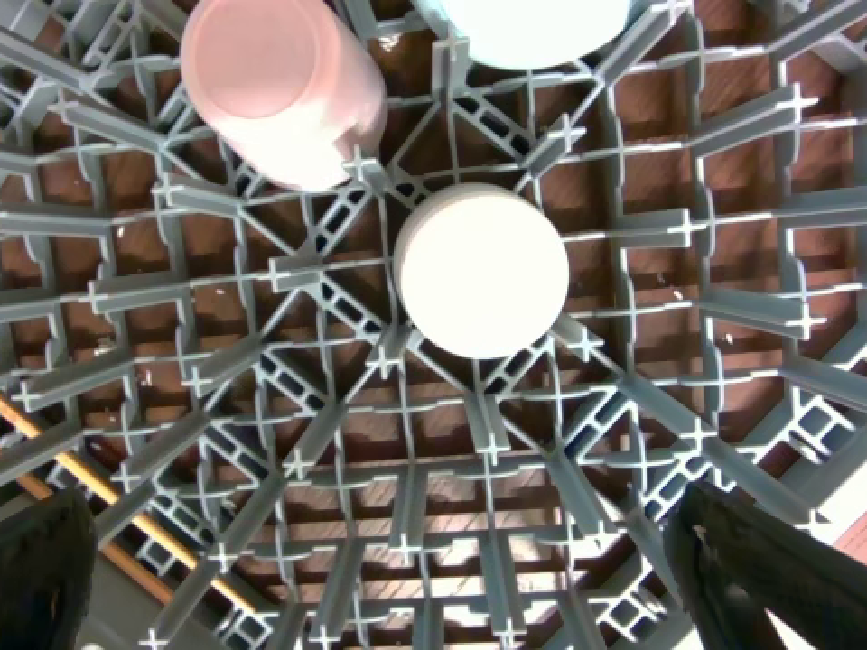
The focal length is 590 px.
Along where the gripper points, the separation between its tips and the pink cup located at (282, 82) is 13.7cm.
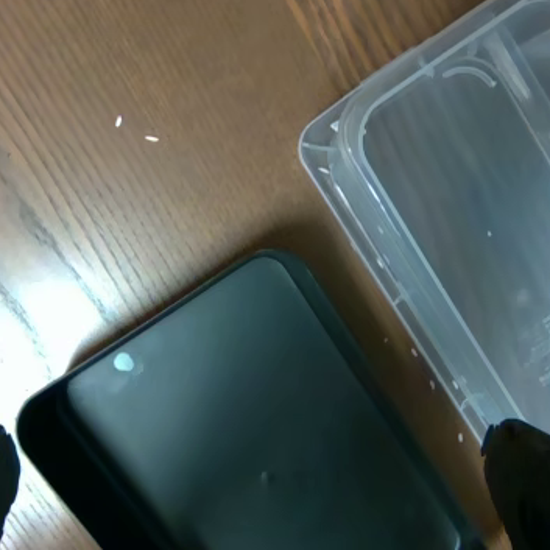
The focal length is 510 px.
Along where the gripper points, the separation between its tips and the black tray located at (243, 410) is 18.3cm.
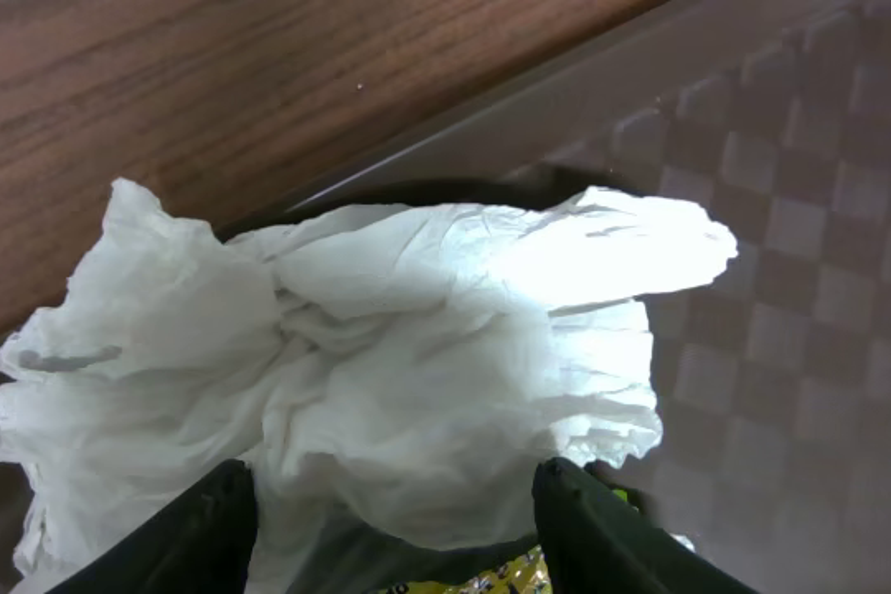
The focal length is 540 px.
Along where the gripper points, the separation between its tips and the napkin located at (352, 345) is 1.7cm.
